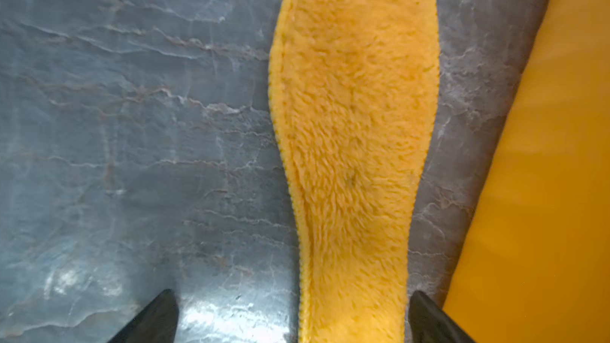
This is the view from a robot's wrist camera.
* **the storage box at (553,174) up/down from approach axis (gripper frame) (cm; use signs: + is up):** 4
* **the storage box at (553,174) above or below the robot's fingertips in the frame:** above
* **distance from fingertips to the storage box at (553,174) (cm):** 11
